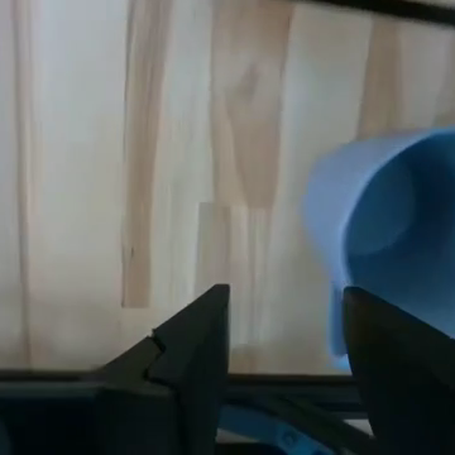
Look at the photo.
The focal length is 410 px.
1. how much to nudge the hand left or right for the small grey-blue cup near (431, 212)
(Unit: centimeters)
About 9.2 centimeters to the right.
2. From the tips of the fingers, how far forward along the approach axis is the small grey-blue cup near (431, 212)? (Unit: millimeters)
I'd say 127 millimeters.
